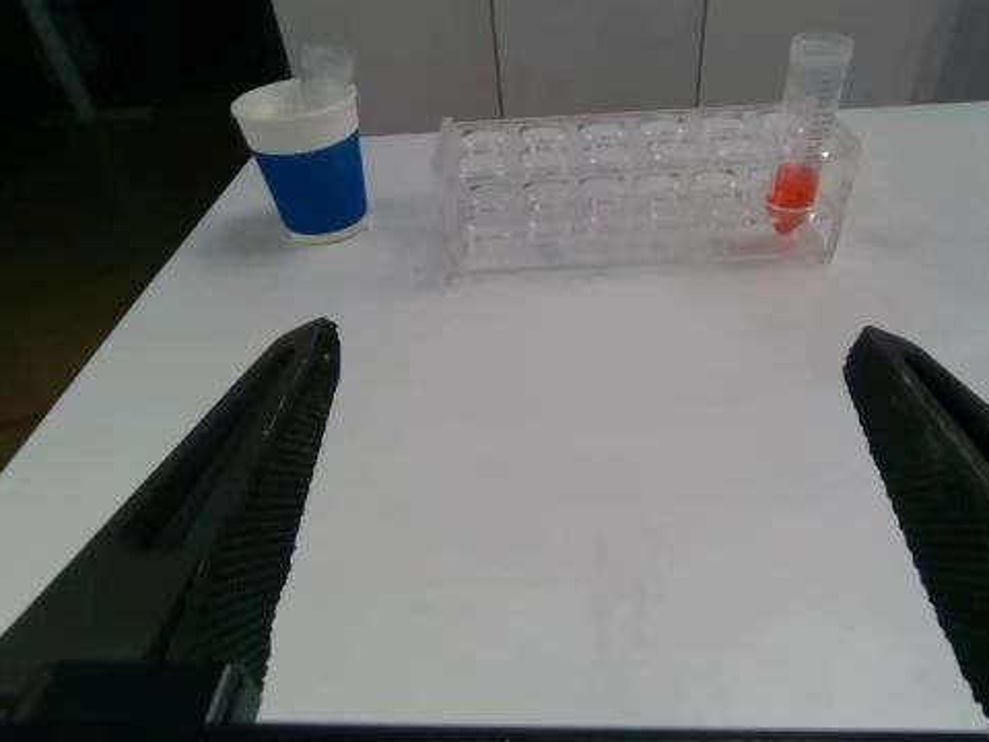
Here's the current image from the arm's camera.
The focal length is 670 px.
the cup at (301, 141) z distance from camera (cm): 41
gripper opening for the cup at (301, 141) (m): 0.06
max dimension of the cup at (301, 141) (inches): 4
